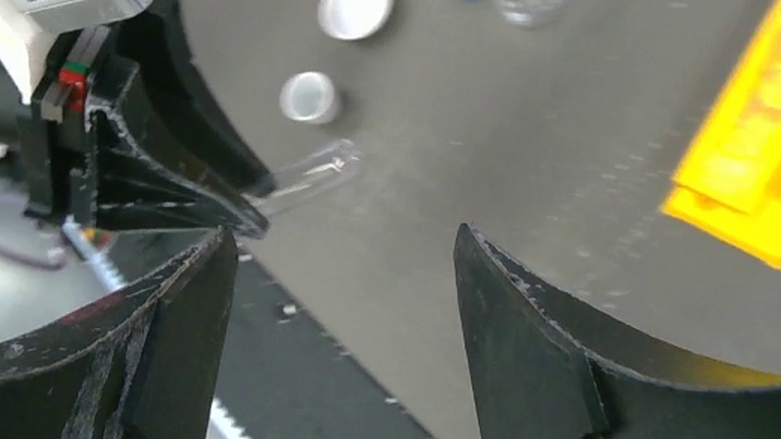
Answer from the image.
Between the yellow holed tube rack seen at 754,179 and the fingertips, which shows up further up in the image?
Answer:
the yellow holed tube rack seen at 754,179
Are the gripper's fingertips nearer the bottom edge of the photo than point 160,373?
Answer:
no
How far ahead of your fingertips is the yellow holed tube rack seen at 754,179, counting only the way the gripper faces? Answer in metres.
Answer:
about 0.115 metres
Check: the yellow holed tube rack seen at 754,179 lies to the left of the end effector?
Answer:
no
